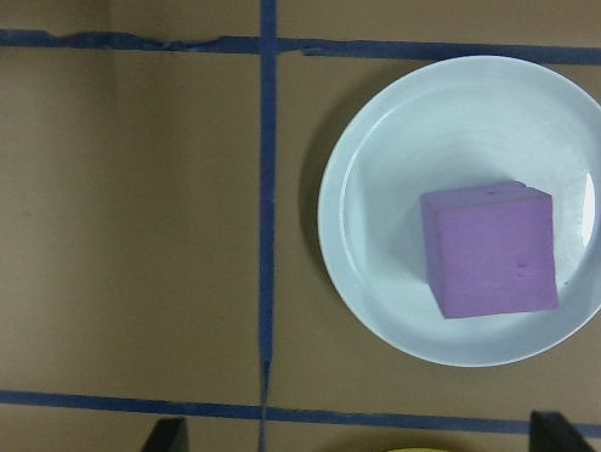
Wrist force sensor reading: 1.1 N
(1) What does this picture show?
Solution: A purple block sits on a pale plate on a brown surface marked with lines of blue tape.
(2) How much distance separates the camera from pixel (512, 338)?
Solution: The camera is separated from pixel (512, 338) by 39.6 cm.
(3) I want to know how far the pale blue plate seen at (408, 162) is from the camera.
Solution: Along the camera's viewing axis, the pale blue plate seen at (408, 162) is 38.0 cm out.
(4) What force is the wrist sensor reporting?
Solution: 1.1 N
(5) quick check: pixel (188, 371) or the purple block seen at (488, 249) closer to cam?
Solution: Out of pixel (188, 371) and the purple block seen at (488, 249), closest to the camera is the purple block seen at (488, 249).
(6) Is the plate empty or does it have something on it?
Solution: It has something on it
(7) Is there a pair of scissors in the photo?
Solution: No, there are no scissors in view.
